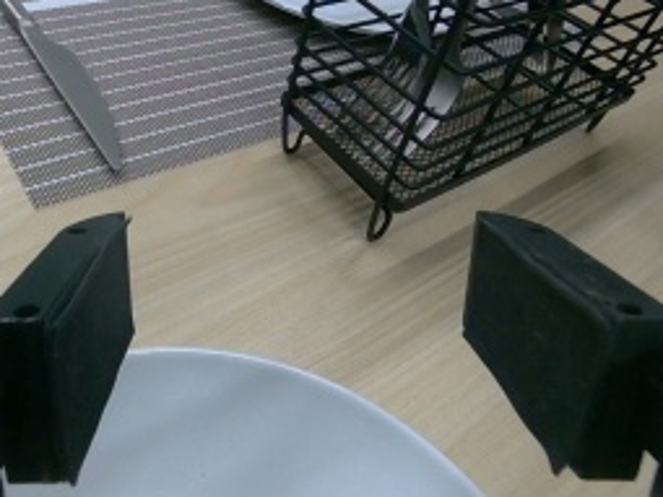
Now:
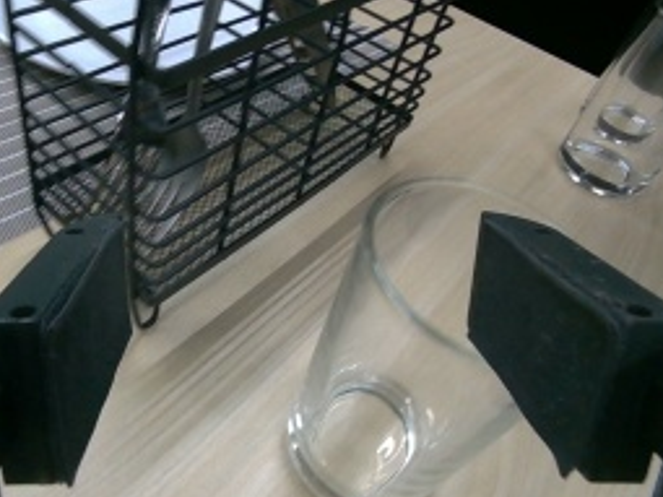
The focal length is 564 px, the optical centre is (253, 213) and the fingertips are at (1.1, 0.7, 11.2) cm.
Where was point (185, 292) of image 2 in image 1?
[414, 213]
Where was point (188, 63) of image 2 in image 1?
out of view
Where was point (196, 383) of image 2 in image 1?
[421, 296]
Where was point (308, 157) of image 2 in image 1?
[548, 102]
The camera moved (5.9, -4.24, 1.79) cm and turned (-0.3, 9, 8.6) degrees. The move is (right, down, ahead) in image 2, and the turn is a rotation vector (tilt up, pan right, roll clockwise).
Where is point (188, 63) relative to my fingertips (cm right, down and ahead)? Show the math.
Same point in image 1: out of view, so can't triangulate
Depth ~ 14.7 cm
Right of the camera = (x - centre x) * depth / focal length = (188 - 253) * 14.7 / 564 = -1.7 cm
Down from the camera = (y - centre y) * depth / focal length = (63 - 213) * 14.7 / 564 = -3.9 cm
From the fingertips = (right, down, depth) - fingertips = (-1.7, -3.9, 14.7) - (1.1, 0.7, 11.2) = (-2.8, -4.6, 3.5) cm
Between the fingers? no
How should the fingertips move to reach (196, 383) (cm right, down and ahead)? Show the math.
Same point in image 1: (421, 296)
Lens distortion: small
Without the rotation = (421, 296) rotated by (0.3, -9, -8.6) degrees = (338, 272)
Shift in x = 338 - 196 = 142 px
Pixels from centre = 338 - 253 = 85 px
Depth = (focal length * move right - pixels from centre * move ahead) / shift = (564 * 5.9 - 85 * 1.79) / 142 = (3327.6 - 152.15) / 142 = 3175.45 / 142 = 22.4 cm
Right of the camera = (x - centre x) * depth / focal length = (196 - 253) * 22.4 / 564 = -2.3 cm
Down from the camera = (y - centre y) * depth / focal length = (383 - 213) * 22.4 / 564 = 6.8 cm
From the fingertips = (right, down, depth) - fingertips = (-2.3, 6.8, 22.4) - (1.1, 0.7, 11.2) = (-3.4, 6.1, 11.2) cm
Between the fingers? no
